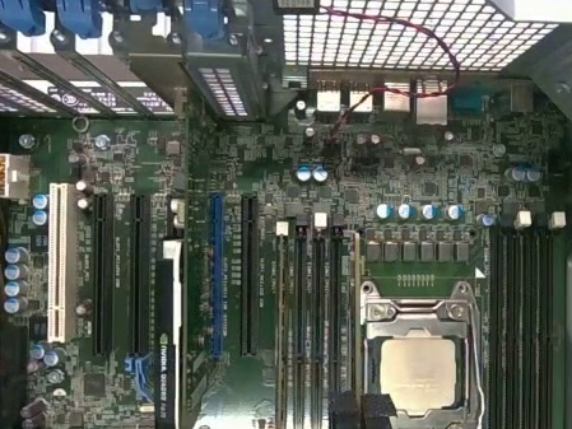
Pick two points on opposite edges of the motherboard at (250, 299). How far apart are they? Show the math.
Real size ≈ 31.5 cm
Edge pixels: (13, 322), (561, 271)
Size in pixels = √((561 − 13)² + (322 − 271)²) = 550 px
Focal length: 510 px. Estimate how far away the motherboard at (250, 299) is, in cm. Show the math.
Distance from the camera = focal length × real size ÷ size in pixels = 510 × 31.5 ÷ 550 = 29.2 cm
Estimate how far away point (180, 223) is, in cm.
22.4
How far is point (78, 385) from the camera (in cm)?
28.2
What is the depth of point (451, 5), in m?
0.18
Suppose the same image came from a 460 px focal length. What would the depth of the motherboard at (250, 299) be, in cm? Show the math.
Distance from the camera = focal length × real size ÷ size in pixels = 460 × 31.5 ÷ 550 = 26.3 cm
